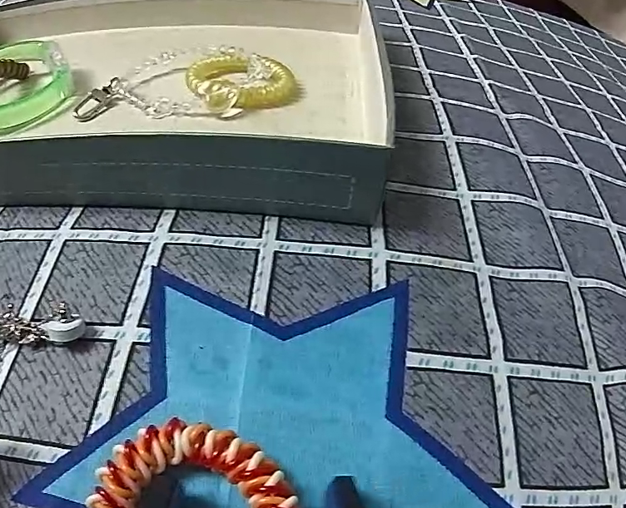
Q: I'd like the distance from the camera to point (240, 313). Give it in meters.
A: 0.160 m.
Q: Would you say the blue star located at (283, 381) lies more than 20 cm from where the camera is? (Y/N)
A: N.
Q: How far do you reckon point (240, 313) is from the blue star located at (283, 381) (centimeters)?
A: 2.8 cm.
